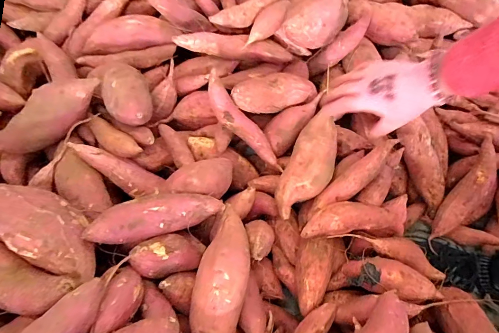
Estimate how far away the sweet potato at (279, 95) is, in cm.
55.1
